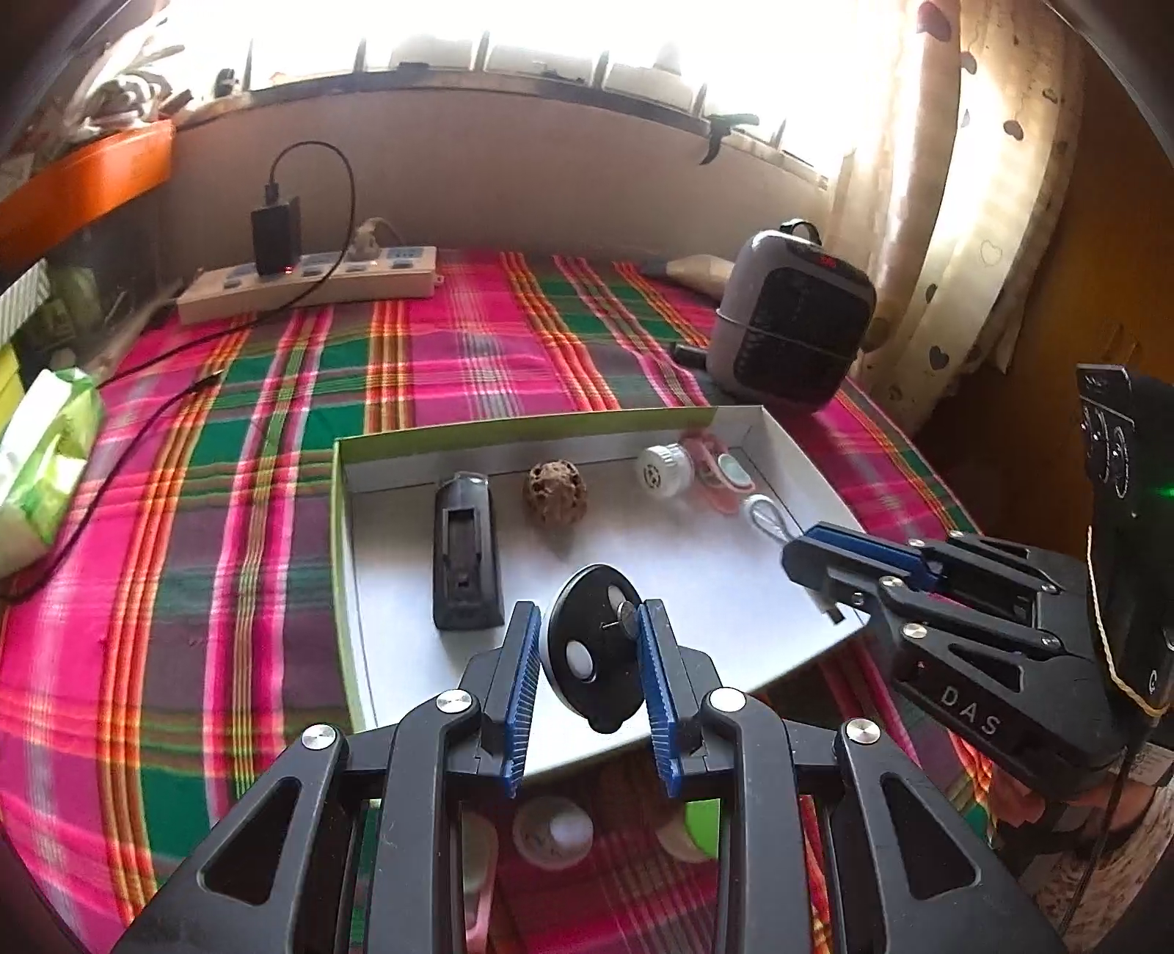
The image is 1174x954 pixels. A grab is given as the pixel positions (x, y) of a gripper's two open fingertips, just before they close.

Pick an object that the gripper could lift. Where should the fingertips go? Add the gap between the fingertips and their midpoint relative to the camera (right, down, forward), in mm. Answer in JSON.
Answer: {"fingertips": [[487, 780], [659, 751]], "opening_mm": 61, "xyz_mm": [-3, 91, 134]}

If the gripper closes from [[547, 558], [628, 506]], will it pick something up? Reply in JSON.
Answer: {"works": false, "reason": "slips"}

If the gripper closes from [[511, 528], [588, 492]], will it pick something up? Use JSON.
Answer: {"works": true}

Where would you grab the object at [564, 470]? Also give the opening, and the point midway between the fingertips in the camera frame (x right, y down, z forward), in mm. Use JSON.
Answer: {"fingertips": [[510, 546], [588, 480]], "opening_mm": 59, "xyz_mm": [-16, 5, 211]}

